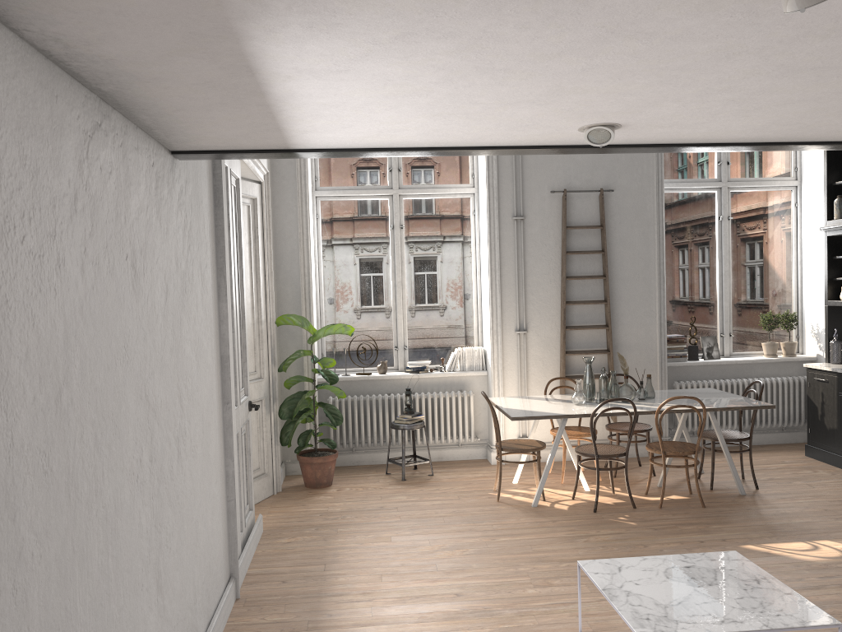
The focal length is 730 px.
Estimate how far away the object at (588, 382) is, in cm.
656.4
